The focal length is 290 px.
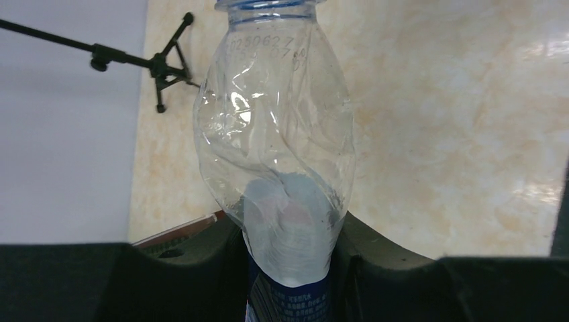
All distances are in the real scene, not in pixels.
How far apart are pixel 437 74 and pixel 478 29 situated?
0.162 ft

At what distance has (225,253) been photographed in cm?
7.6

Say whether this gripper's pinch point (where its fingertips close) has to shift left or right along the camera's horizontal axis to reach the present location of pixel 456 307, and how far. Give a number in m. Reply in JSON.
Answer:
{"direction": "right", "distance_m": 0.023}

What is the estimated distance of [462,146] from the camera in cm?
26.9

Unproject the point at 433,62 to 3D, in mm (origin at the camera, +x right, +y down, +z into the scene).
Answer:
(143, -97, 285)

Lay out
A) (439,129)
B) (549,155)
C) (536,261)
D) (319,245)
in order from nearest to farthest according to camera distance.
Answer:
1. (536,261)
2. (319,245)
3. (549,155)
4. (439,129)

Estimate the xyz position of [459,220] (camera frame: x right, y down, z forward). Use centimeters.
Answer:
(16.0, 5.6, 27.0)

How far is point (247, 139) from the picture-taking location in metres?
0.081

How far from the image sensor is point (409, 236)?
297 mm

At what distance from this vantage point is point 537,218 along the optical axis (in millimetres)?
237

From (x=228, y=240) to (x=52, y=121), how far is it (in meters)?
0.616

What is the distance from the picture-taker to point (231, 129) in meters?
0.083

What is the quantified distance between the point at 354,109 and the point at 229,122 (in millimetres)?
272

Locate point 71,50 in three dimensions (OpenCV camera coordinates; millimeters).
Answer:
(-407, -206, 535)

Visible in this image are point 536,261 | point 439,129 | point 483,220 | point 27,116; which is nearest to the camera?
point 536,261

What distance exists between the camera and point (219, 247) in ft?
0.257

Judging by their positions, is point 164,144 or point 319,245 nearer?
point 319,245

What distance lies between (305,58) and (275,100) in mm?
16

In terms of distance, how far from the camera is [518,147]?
245 mm

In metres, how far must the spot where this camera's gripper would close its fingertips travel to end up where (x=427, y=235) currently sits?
0.202

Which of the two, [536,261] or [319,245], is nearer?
[536,261]

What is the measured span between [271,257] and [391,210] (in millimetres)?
253

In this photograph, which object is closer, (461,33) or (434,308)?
(434,308)

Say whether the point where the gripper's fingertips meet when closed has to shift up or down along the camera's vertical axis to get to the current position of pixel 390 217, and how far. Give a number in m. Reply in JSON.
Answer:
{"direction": "down", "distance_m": 0.041}

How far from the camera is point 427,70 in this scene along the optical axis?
28.8 centimetres

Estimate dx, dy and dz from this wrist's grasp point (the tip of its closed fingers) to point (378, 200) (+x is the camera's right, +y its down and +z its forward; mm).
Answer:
(97, 24, 167)

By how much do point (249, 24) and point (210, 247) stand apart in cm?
6.3
